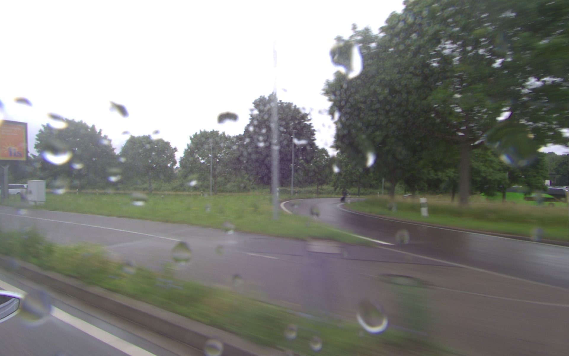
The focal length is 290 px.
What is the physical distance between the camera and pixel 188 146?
183 feet

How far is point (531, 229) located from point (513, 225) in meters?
1.40

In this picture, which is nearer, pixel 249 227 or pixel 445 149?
pixel 249 227

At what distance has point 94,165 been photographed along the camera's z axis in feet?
159

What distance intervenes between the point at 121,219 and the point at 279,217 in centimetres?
546

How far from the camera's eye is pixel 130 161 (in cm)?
4902

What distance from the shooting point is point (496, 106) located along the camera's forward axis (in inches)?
437

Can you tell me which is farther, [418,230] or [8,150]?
[8,150]

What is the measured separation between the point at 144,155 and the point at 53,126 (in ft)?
44.8

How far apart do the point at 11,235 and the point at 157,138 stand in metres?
48.4

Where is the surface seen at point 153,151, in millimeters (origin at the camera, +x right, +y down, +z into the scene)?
(-22764, -5250, 50253)

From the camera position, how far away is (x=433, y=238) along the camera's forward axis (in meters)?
9.37

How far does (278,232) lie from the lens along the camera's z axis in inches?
313

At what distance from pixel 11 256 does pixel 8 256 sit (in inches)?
1.9

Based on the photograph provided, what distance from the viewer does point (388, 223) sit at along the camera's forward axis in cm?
1334

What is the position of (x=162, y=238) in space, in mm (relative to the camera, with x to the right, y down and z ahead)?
(-2949, 1280, 7031)

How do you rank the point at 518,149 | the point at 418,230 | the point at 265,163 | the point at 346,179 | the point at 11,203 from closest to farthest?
the point at 418,230
the point at 11,203
the point at 518,149
the point at 265,163
the point at 346,179

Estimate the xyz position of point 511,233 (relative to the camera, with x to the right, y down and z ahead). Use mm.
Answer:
(8058, 1712, 10364)

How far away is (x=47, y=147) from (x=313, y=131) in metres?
40.2

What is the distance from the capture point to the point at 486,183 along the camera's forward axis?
153 ft

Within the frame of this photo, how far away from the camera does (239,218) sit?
33.0 feet

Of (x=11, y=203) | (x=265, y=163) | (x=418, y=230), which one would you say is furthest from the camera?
(x=265, y=163)

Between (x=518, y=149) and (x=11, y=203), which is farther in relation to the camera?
(x=518, y=149)
